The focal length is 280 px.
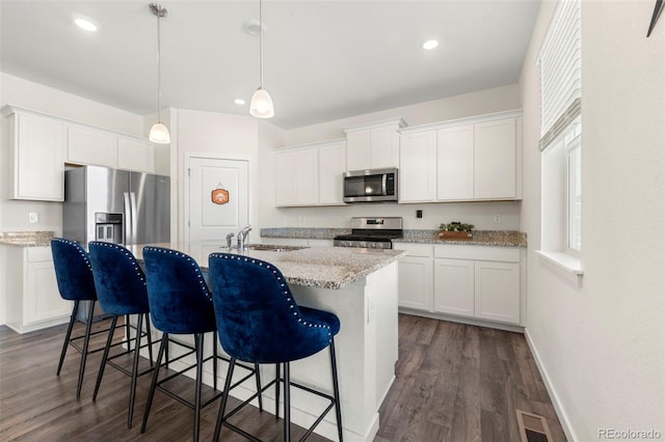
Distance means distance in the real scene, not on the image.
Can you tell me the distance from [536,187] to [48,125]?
4.97 m

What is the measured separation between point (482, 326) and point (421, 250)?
1.01 metres

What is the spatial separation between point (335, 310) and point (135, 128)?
4474 millimetres

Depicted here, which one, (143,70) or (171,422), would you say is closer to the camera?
(171,422)

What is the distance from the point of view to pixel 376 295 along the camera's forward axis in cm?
157

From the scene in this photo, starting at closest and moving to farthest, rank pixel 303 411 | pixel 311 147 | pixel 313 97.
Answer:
1. pixel 303 411
2. pixel 313 97
3. pixel 311 147

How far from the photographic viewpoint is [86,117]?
145 inches

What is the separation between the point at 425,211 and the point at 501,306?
1450 mm

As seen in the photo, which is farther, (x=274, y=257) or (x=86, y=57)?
(x=86, y=57)

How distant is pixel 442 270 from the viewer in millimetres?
3146

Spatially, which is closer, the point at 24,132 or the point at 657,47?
the point at 657,47

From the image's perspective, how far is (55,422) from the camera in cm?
158

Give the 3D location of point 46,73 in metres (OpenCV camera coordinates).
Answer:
(-3.11, -1.61, 3.04)

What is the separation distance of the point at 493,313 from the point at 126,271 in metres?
3.20

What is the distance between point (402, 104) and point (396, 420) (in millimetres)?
3654

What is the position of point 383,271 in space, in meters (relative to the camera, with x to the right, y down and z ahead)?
(0.32, 0.31, 1.72)

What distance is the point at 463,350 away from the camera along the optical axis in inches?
96.4

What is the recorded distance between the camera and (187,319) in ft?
4.45

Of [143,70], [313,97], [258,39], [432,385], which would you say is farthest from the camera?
[313,97]

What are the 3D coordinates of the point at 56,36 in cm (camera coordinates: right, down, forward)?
(-242, -162, 245)

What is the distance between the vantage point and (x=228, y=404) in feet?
5.68

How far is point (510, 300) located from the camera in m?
2.81

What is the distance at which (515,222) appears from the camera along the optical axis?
3.28 meters
